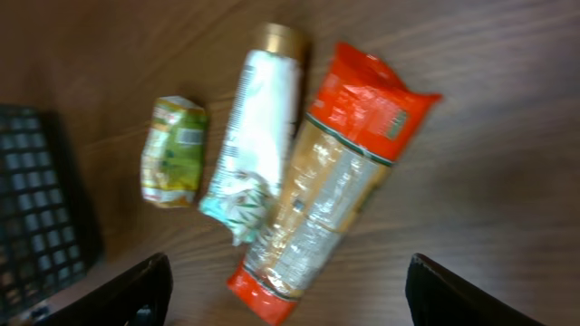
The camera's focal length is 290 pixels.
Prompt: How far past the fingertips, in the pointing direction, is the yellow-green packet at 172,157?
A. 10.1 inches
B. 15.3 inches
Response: A

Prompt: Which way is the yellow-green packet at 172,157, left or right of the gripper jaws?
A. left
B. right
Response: A

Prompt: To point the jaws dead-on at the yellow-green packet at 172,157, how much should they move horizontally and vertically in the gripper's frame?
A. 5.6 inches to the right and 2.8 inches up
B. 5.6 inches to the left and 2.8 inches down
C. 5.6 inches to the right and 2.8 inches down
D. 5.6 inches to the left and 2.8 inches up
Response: B

